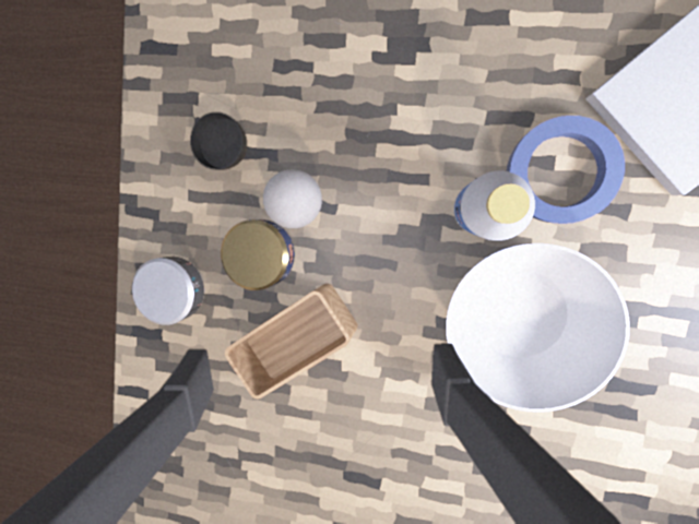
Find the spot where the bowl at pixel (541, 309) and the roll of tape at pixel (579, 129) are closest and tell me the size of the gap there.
3.3 centimeters.
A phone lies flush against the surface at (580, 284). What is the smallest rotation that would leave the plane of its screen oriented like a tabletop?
57 deg.
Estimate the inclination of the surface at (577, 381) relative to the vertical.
19 deg.
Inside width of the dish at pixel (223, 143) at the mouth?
6.5 centimeters.
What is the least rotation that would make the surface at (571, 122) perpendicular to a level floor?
90 deg.
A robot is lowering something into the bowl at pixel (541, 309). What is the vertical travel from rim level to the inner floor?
6.5 centimeters.
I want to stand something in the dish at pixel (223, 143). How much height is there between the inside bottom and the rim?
1.8 centimeters.
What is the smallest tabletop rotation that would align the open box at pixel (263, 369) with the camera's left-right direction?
34 deg.
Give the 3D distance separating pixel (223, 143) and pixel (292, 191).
13.8 centimeters.
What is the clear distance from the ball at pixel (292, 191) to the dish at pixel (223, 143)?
5.4 centimeters.
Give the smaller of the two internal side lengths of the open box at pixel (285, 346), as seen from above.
6.3 centimeters.
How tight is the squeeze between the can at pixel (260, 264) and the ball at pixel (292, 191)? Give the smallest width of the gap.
0.7 centimeters.
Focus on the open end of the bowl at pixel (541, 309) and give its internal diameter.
16.4 centimeters.
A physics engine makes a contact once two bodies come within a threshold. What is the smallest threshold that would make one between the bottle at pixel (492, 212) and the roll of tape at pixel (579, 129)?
0.4 centimeters.
